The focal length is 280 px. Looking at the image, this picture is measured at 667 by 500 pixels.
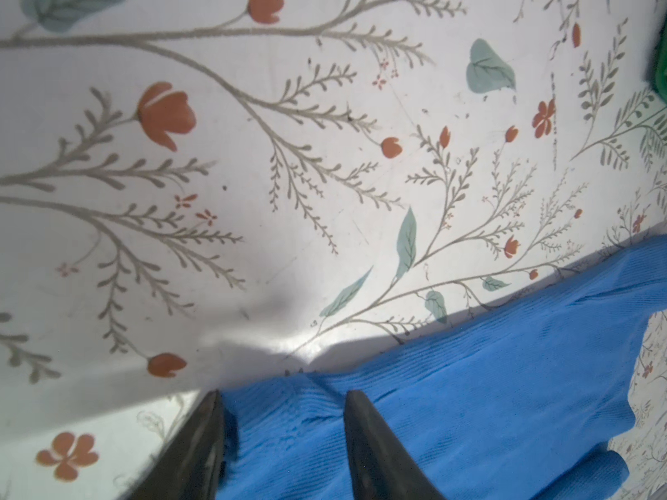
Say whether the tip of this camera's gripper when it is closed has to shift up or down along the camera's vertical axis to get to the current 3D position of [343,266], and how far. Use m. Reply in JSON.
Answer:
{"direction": "up", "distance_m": 0.044}

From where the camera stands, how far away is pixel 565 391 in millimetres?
235

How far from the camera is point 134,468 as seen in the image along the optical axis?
8.6cm

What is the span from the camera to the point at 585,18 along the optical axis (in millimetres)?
148

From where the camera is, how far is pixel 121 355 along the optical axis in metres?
0.077

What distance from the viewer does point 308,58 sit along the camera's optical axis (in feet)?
0.286

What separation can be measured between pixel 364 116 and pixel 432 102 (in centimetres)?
3.2

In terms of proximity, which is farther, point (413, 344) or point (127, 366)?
point (413, 344)

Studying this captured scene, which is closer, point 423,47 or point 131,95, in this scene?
point 131,95

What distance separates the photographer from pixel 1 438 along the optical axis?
6.6 centimetres

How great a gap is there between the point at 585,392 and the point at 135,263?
0.322 m

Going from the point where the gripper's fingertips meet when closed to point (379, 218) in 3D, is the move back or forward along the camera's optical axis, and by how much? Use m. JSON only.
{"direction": "forward", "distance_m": 0.022}

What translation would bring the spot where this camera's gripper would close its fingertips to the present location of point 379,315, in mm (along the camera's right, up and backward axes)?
(35, 24, -34)

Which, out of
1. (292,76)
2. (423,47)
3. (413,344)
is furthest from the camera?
(413,344)

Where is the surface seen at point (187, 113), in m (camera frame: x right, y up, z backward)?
(-0.041, 0.036, -0.073)

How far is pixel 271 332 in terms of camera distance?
0.101 metres

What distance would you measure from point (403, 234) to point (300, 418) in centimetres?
7.9

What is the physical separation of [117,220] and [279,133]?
0.175 feet

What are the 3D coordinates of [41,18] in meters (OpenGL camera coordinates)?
(-0.067, 0.050, -0.054)

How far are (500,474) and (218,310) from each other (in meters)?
0.241

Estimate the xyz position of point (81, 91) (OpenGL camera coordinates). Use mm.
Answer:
(-62, 37, -60)

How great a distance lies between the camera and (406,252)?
0.127 meters

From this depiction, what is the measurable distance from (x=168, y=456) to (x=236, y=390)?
0.038 meters

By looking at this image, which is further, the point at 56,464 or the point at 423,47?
the point at 423,47

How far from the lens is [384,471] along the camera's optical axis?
0.213ft

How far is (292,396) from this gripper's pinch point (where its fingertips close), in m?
0.009

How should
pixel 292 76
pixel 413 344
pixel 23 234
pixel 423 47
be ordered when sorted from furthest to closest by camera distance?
pixel 413 344 > pixel 423 47 > pixel 292 76 > pixel 23 234
